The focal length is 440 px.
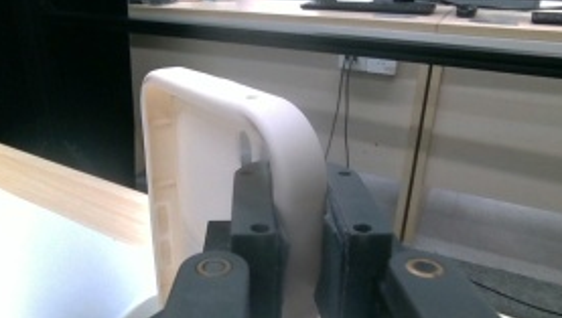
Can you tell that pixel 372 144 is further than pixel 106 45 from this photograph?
Yes

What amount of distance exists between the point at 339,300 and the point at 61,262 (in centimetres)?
33.1

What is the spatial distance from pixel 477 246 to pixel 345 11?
91.0 cm

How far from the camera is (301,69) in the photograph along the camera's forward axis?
1.43m

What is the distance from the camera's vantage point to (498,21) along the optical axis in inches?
48.36

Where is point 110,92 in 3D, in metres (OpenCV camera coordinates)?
(-0.540, -0.212, 1.367)

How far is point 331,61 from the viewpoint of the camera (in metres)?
1.38

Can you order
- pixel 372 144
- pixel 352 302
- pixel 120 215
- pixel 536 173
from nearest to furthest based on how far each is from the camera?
pixel 352 302 < pixel 120 215 < pixel 536 173 < pixel 372 144

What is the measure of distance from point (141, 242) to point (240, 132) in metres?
0.32

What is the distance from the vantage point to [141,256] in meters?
0.36

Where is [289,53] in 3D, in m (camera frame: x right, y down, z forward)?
(0.024, -0.338, 1.431)

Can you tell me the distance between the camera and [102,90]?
1379 millimetres

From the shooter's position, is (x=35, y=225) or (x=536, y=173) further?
(x=536, y=173)

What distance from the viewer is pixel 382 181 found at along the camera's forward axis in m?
1.49

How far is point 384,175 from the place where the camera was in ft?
4.75

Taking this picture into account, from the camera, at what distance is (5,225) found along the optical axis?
15.34 inches

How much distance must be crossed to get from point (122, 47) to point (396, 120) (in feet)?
2.79

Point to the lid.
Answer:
(230,163)
